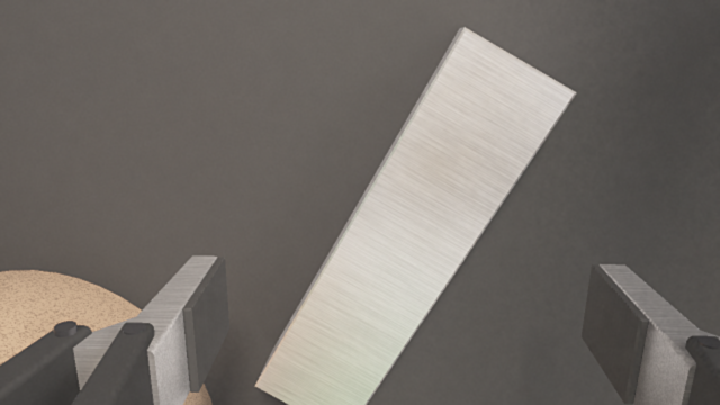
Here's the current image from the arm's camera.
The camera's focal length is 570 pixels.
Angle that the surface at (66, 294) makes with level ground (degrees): 73
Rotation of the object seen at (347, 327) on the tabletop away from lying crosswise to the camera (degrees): 61
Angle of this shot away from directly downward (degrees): 18
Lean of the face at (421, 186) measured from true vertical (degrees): 90
